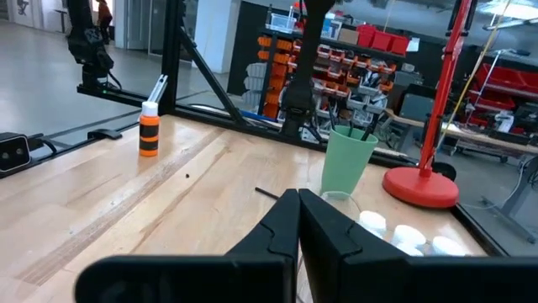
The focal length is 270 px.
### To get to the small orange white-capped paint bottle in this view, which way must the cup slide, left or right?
left

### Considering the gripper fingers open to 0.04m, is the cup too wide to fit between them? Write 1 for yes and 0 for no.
1

